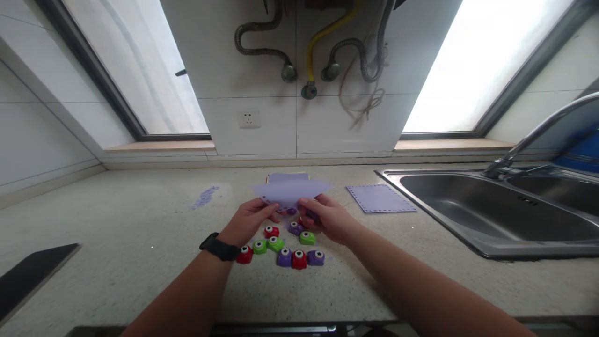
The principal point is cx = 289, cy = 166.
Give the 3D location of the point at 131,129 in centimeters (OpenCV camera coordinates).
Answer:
(-83.7, -26.1, 77.3)

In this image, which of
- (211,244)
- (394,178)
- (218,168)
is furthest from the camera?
(218,168)

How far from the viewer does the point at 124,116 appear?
0.73m

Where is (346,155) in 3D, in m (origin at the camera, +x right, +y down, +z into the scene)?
(0.261, -0.068, 0.667)

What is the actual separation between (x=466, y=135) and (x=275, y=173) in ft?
3.57

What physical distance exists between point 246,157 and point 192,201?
31.2 cm

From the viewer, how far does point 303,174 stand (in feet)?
1.96

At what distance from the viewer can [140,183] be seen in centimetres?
61.5

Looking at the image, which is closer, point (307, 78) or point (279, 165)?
point (307, 78)

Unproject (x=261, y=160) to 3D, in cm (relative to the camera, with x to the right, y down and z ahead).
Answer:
(-13.4, -3.8, 69.0)

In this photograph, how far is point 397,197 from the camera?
1.496 ft

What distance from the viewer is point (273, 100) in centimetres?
53.6

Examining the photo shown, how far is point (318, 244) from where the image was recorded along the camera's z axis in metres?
0.32

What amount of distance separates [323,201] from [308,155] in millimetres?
427

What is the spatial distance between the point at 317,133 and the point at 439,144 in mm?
621

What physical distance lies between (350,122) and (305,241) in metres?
0.56

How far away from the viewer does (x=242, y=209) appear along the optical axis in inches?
11.00

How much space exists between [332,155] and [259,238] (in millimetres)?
515

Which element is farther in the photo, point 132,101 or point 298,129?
point 132,101

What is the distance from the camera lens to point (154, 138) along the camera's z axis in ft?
2.83

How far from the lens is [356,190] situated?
0.50 m

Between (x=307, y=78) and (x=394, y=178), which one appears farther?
(x=394, y=178)

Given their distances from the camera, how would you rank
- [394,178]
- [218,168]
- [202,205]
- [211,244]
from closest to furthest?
[211,244]
[202,205]
[394,178]
[218,168]
